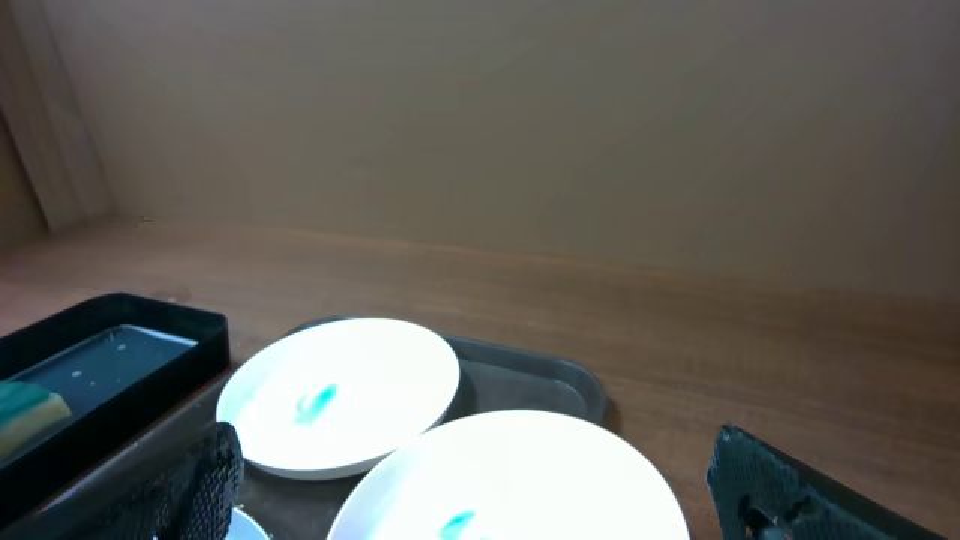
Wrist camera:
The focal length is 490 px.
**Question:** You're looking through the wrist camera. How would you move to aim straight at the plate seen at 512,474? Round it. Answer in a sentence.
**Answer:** The move is 2 cm right and 17 cm down.

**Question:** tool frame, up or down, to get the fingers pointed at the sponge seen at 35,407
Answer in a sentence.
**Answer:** In the gripper's own frame, the vertical direction toward the sponge seen at 35,407 is down.

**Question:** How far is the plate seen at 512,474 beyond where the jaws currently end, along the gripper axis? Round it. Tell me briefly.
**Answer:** About 15 cm.

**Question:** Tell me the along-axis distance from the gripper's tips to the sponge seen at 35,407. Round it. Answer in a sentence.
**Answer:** The sponge seen at 35,407 is 21 cm ahead.

